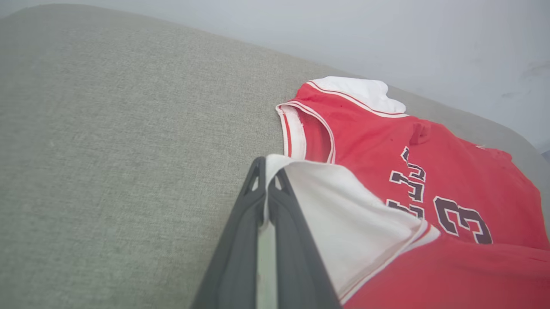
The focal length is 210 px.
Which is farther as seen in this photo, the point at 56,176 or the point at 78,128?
the point at 78,128

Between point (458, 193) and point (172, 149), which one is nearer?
point (172, 149)

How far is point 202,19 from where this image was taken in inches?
18.98

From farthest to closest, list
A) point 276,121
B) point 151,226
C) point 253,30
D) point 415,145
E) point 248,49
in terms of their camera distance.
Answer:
point 253,30
point 248,49
point 415,145
point 276,121
point 151,226

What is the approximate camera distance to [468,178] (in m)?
0.284

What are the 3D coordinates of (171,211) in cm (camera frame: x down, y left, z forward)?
(5.2, 8.0, 16.4)

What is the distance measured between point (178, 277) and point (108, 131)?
0.143m

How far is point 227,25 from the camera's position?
48.9 centimetres

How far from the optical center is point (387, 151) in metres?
0.241

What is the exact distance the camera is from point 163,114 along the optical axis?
0.707ft

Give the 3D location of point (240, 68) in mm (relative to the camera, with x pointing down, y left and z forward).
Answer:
(-110, 47, 303)

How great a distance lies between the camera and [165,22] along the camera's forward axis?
34.5 centimetres

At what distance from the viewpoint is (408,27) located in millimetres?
475

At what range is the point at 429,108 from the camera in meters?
0.393

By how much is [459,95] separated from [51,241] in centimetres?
87.3

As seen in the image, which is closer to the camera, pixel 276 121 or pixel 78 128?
pixel 78 128

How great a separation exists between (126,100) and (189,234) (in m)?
0.155

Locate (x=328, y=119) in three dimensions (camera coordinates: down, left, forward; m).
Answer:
(-0.033, -0.069, 0.262)

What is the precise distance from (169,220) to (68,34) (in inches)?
11.44

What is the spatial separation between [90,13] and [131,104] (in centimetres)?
23.1

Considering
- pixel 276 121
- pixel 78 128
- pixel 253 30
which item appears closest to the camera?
pixel 78 128

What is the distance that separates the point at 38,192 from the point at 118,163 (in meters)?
0.056

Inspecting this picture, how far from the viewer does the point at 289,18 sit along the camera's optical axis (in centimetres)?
47.3
